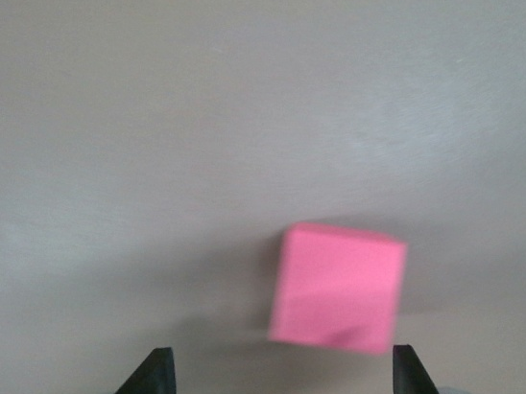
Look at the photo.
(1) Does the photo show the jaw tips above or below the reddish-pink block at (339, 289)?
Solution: below
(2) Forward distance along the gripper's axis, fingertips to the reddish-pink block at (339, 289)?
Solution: 0.027 m
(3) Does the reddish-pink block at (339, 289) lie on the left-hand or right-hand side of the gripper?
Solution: right
